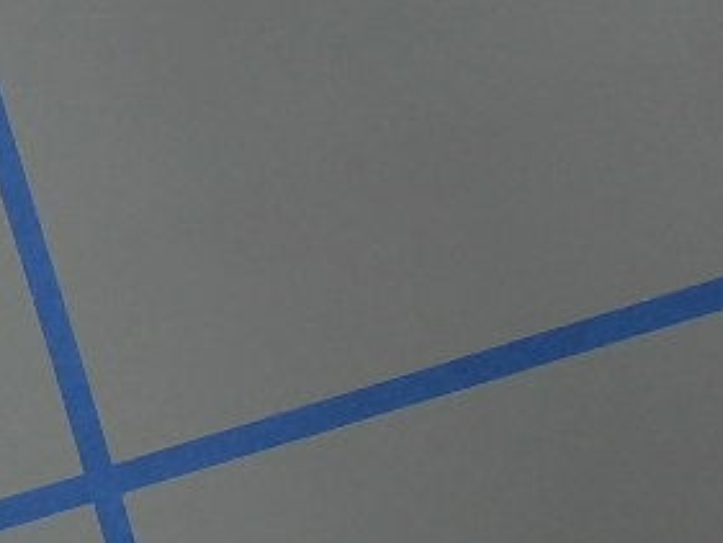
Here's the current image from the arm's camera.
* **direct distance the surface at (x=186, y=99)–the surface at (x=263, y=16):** 3.7 centimetres
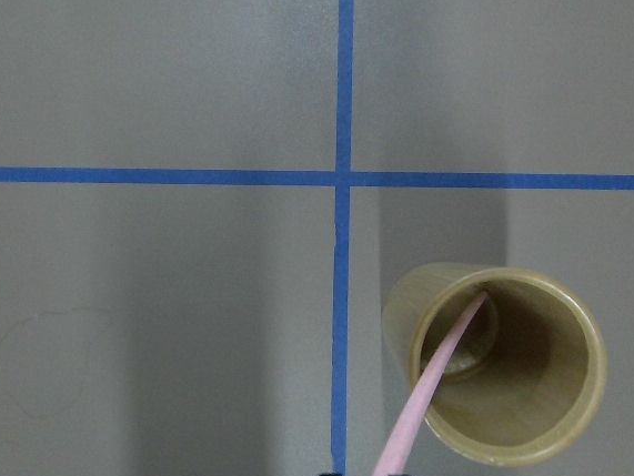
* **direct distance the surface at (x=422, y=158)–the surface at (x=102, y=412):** 27.3 centimetres
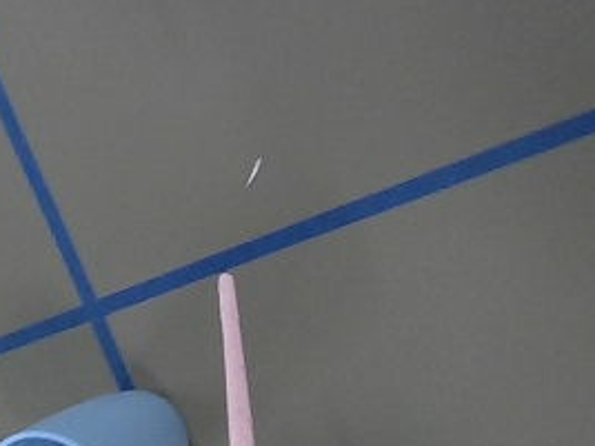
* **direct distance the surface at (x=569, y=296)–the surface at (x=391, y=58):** 13.4 centimetres
